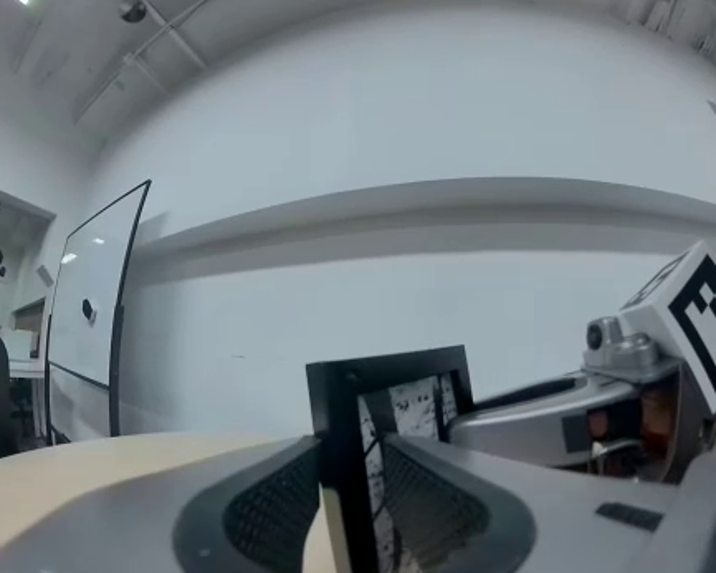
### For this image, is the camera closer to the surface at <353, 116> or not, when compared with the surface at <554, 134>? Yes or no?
No.

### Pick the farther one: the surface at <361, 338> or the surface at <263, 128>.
The surface at <263, 128>.

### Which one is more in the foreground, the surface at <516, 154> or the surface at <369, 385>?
The surface at <369, 385>.

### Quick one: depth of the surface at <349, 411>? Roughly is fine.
10 cm.

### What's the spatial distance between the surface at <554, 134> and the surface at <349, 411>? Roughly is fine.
97 cm.

